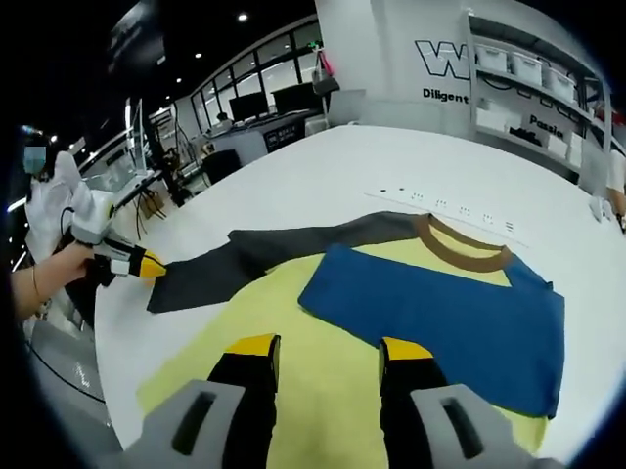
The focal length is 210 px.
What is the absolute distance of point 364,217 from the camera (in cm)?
28.2

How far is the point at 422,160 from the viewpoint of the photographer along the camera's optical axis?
0.438 m

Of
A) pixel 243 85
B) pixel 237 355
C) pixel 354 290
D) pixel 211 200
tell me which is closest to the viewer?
pixel 237 355

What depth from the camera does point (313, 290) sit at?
20.2 cm

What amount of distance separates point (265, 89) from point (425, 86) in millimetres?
3156

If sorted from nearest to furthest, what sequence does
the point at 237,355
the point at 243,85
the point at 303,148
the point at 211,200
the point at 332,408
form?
the point at 237,355, the point at 332,408, the point at 211,200, the point at 303,148, the point at 243,85

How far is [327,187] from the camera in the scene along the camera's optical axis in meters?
0.383

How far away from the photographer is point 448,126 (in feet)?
5.689

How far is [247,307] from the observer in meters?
0.205

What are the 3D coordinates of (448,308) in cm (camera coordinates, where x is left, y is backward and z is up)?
(-11.5, -16.1, -5.9)

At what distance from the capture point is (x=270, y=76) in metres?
2.930

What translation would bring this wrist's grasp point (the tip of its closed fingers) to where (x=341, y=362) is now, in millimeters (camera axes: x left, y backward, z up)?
(-3, -23, -41)

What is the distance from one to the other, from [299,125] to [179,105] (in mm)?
5169

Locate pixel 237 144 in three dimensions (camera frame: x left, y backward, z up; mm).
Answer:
(995, -2003, 1155)

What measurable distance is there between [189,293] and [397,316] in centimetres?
25.6

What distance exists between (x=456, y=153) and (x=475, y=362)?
22.49 inches

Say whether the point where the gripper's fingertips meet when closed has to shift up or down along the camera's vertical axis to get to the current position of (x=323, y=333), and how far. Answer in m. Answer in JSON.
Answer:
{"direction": "down", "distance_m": 0.024}

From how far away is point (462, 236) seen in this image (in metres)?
0.229

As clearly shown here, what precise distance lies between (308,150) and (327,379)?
2.047 ft

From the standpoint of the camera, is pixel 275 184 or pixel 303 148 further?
pixel 303 148

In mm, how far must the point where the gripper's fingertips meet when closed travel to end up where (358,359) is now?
48

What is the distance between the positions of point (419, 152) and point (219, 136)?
2522 mm

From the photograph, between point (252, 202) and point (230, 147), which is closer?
point (252, 202)

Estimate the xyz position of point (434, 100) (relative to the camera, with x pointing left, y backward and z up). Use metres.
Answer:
(-1.229, -1.633, 1.619)

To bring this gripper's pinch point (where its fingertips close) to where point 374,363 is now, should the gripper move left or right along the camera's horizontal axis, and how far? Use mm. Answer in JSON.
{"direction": "right", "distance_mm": 29}

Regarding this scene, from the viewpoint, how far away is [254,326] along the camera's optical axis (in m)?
0.186

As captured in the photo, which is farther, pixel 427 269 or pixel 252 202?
pixel 252 202
